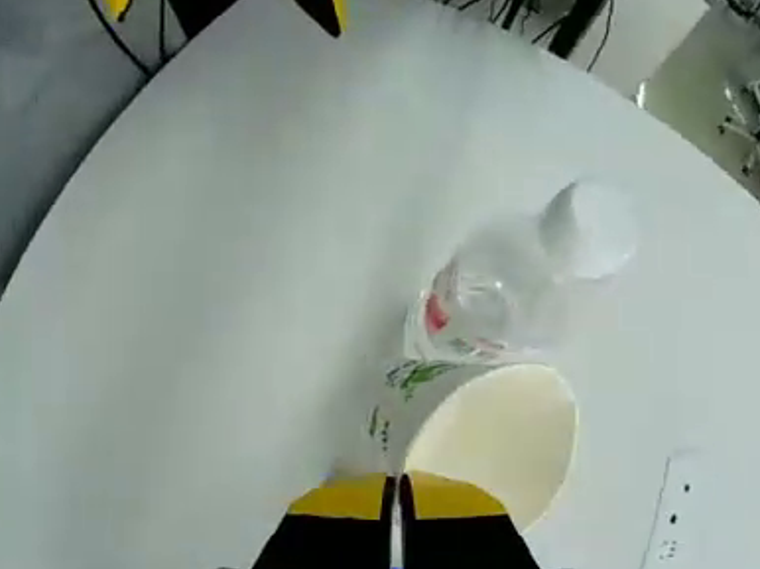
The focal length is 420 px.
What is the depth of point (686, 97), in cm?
206.7
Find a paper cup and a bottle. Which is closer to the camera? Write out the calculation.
Paper cup: at (487, 426), depth ~ 12.6 cm
Bottle: at (499, 304), depth ~ 16.0 cm
Compare the depths: 12.6 < 16.0
Answer: paper cup
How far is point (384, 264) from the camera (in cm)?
29.4
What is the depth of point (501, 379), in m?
0.13
